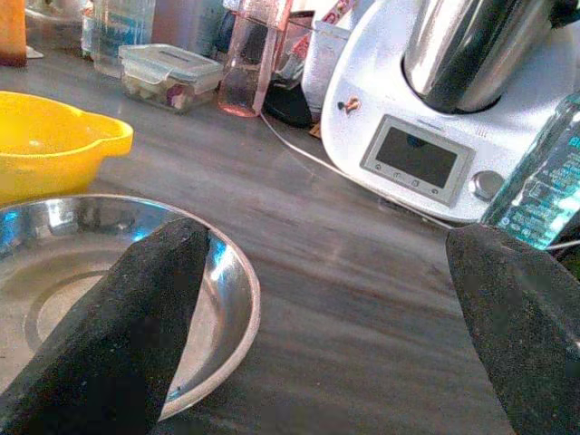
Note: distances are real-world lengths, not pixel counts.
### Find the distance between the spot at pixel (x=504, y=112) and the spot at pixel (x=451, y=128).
0.07 meters

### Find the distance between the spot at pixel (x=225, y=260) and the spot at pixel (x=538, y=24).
0.44 meters

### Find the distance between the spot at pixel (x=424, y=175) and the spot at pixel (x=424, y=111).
0.09 meters

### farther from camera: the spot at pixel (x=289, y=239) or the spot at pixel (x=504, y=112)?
The spot at pixel (x=504, y=112)

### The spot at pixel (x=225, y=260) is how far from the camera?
0.22 meters

